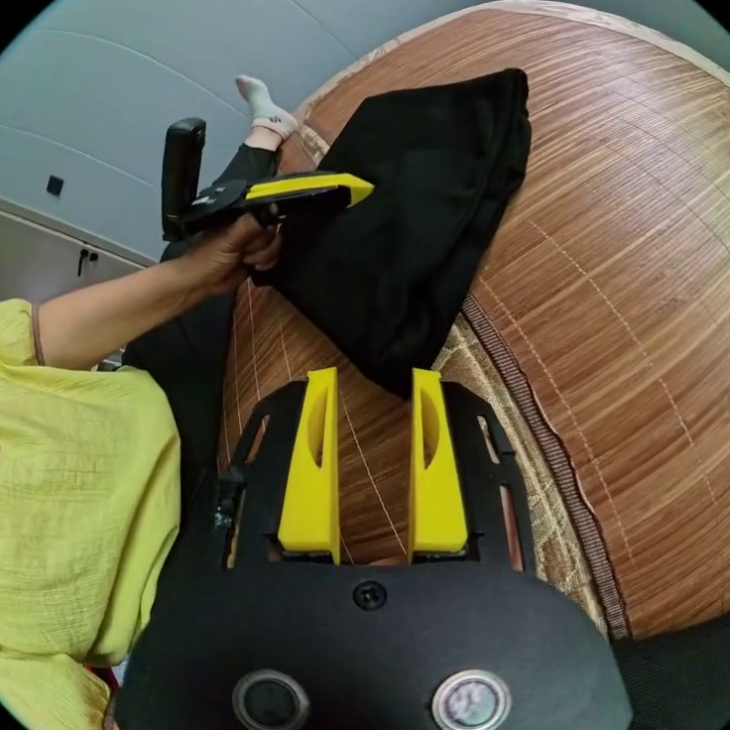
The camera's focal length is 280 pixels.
I'm checking: point [534, 442] further than 0.09 m from the camera? (yes/no)
Answer:
yes
Range to point [267, 386]? Use m. Digits only.
Answer:
0.297
how about point [472, 337], is it farther than 0.2 m from the camera
(yes/no)
Answer:
no
What is the distance between the camera and point [555, 176]? Use m. Digits only.
Answer:
0.155
Of point [317, 476] and point [571, 365], is the latter farther from the camera? (yes/no)
Answer:
yes
I want to know how far point [483, 313] is from the camera. Use m. Digits only.
Answer:
0.168
